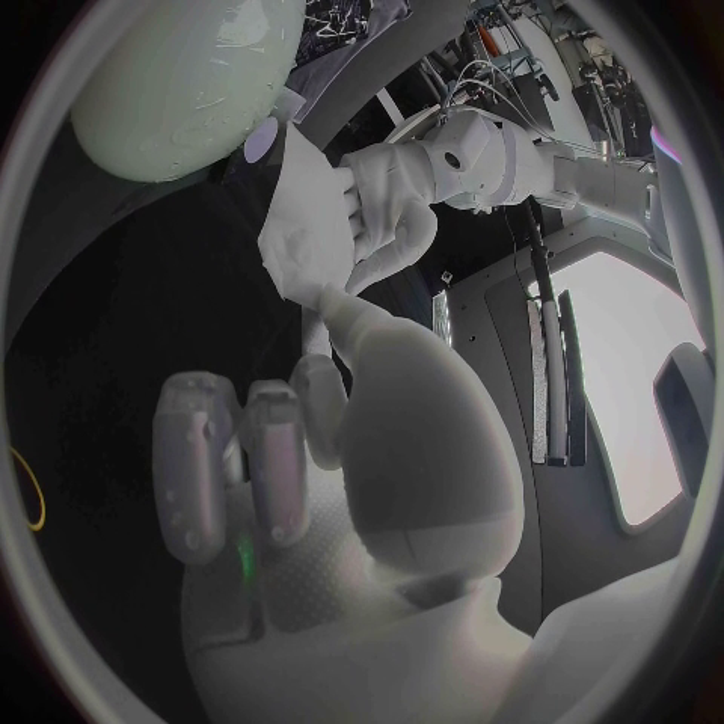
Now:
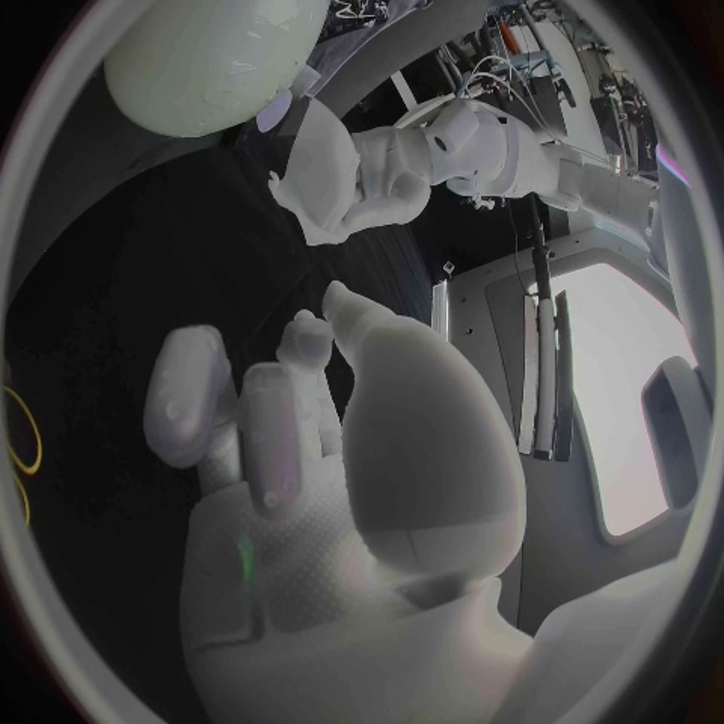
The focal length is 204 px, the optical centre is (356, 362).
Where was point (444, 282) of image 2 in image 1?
[443, 292]
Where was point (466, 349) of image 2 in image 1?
[468, 355]
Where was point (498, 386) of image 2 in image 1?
[505, 391]
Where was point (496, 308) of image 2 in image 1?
[498, 312]
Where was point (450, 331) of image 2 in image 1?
[452, 340]
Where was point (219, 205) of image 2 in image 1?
[214, 239]
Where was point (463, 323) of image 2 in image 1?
[465, 331]
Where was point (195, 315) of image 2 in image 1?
[195, 353]
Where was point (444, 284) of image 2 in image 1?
[443, 294]
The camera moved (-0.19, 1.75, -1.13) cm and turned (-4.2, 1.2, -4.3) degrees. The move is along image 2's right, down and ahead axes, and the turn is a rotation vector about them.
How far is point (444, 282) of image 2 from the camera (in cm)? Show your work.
Match in image 1: (443, 292)
Lens distortion: too large to triangulate
Estimated depth ≈ 330.4 cm
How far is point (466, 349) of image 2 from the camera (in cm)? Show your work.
Match in image 1: (468, 355)
Lens distortion: too large to triangulate
Estimated depth ≈ 219.3 cm
